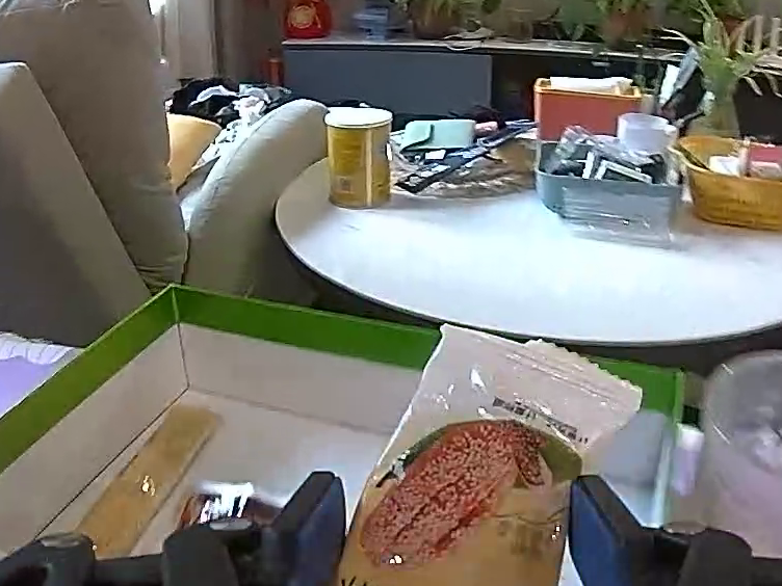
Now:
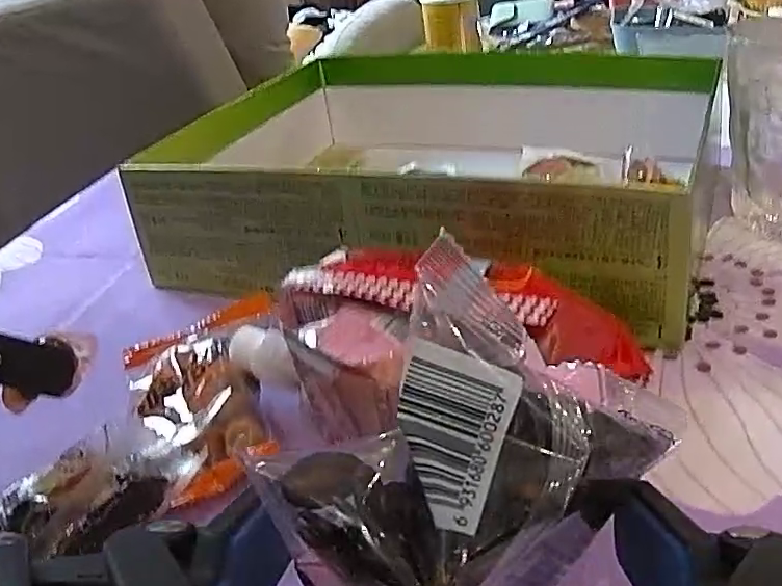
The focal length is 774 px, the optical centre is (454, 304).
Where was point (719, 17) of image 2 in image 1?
[656, 169]
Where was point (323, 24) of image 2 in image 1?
[229, 108]
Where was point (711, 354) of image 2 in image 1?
out of view
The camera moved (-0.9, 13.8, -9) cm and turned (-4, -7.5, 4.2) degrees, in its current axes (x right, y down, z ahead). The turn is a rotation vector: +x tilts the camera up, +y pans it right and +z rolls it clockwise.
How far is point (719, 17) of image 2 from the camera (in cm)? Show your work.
In image 1: (656, 169)
Lens distortion: too large to triangulate
Depth ≈ 95.1 cm
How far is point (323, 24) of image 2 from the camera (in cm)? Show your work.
In image 1: (229, 108)
Lens distortion: too large to triangulate
Depth ≈ 166.7 cm
